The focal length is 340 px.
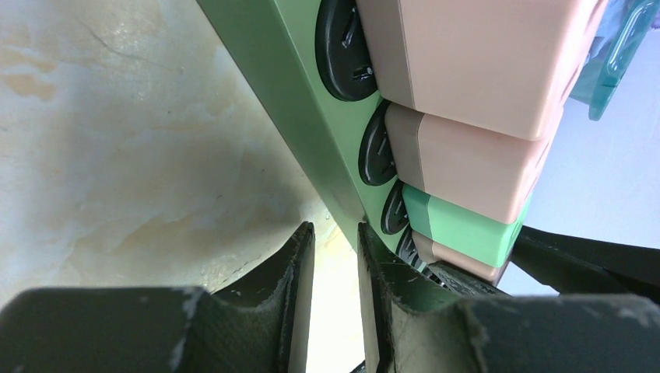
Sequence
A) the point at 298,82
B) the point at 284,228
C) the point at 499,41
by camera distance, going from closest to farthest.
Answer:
the point at 499,41 → the point at 298,82 → the point at 284,228

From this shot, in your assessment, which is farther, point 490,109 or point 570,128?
point 570,128

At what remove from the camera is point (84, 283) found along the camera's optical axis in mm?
88

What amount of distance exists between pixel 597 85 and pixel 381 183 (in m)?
0.397

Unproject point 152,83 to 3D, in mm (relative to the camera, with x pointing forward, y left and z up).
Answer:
(82, 45, 25)

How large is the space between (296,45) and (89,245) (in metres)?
0.072

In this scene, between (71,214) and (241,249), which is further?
(241,249)

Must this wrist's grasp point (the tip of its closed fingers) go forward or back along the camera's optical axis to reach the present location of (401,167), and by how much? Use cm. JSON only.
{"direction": "back", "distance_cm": 2.3}

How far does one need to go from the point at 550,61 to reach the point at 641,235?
2.467 feet

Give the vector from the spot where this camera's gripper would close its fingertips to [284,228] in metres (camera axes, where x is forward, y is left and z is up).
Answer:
(-0.002, 0.022, 0.001)

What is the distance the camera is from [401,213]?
16.0 cm

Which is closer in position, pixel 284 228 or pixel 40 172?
pixel 40 172

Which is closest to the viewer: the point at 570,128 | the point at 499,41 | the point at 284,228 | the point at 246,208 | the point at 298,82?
the point at 499,41

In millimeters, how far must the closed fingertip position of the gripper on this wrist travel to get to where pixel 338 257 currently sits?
55

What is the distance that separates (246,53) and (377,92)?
4.0 cm

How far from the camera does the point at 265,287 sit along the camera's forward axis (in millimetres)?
78

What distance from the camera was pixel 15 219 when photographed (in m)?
0.071

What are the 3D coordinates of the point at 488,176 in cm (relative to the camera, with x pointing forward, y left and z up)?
(9.8, -4.5, 0.3)

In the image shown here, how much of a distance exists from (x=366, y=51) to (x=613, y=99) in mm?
744

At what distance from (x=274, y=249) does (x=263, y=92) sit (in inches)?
2.86

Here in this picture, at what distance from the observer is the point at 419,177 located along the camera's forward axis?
0.123 m

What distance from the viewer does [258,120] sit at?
0.368 feet

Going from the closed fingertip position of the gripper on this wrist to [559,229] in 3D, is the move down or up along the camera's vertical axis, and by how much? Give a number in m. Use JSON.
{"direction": "down", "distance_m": 0.067}

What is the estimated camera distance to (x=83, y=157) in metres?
0.077

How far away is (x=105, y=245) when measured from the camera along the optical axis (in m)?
0.089

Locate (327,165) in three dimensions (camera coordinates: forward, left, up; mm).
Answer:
(119, 3, 7)

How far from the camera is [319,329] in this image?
0.220m
